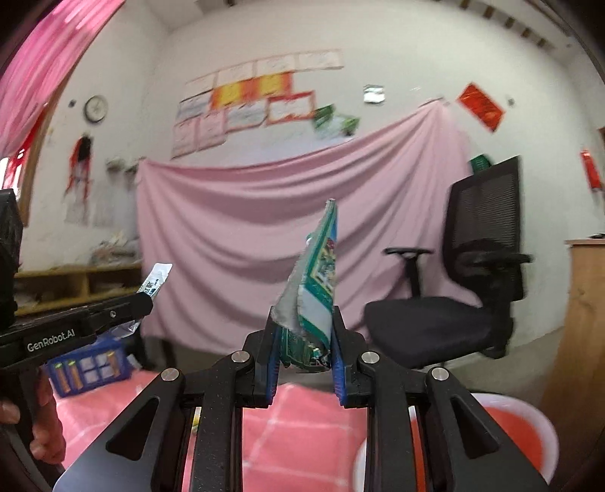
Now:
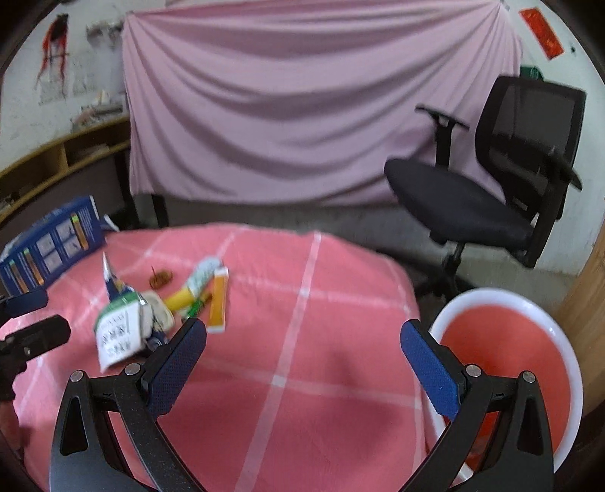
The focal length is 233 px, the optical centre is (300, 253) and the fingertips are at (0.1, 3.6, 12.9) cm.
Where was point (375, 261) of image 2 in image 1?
[332, 399]
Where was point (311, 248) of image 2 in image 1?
[281, 394]
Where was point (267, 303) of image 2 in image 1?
[247, 427]
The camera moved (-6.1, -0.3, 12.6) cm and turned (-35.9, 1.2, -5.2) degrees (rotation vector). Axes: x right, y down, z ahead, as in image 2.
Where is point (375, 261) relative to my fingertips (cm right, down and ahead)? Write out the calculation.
Match in image 1: (332, 399)
Lens distortion: large, but it has little effect on this depth
Without the rotation = (332, 399) rotated by (35.9, -1.2, 5.2) degrees = (317, 239)
Shift in x = 317 - 375 = -58 px
Pixels from centre = 317 - 300 = 17 px
Depth = (focal length * move right - pixels from centre * move ahead) / shift = (233 * (-6.1) - 17 * 12.6) / (-58) = (-1421.3 - 214.2) / (-58) = -1635.5 / (-58) = 28.2 cm
Right of the camera: about 9.4 cm
Down from the camera: about 1.1 cm
Offset = (right, down, depth) - fingertips = (9.4, 1.1, 28.2) - (0.1, 3.6, 12.9) = (9.3, -2.5, 15.3) cm
Is that point where the fingertips would close? no
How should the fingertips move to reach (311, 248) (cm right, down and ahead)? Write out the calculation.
Match in image 1: (281, 394)
Lens distortion: too large to triangulate
Estimated depth: about 27.8 cm
Right of the camera = (x - centre x) * depth / focal length = (311 - 300) * 27.8 / 233 = 1.3 cm
Down from the camera = (y - centre y) * depth / focal length = (248 - 253) * 27.8 / 233 = -0.6 cm
Offset = (right, down, depth) - fingertips = (1.3, -0.6, 27.8) - (0.1, 3.6, 12.9) = (1.2, -4.2, 14.9) cm
Is that point where the fingertips would close? no
